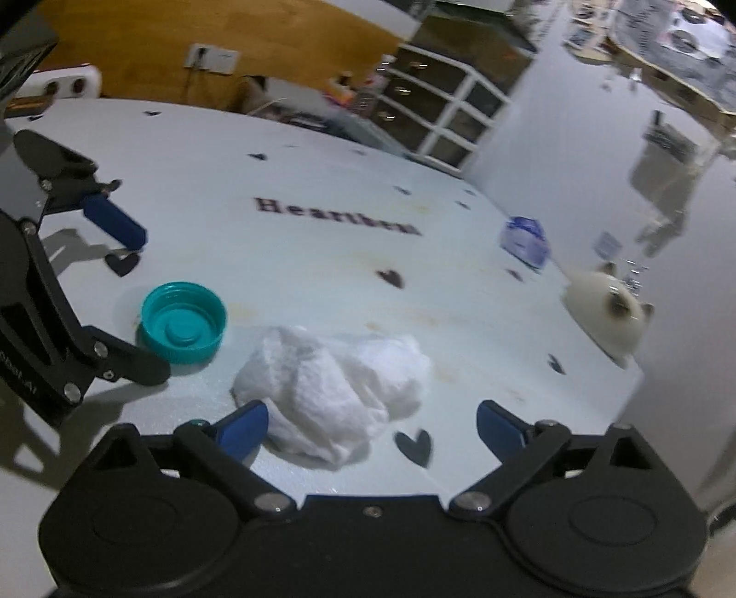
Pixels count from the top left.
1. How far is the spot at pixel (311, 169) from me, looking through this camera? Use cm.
Estimated at 44.2 cm.
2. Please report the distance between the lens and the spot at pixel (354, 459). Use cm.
That's 17.6 cm.
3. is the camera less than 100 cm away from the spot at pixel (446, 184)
yep
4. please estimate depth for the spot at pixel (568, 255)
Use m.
0.724 m from the camera.
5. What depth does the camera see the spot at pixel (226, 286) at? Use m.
Roughly 0.220 m from the viewpoint.
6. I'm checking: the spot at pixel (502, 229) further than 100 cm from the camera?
nope
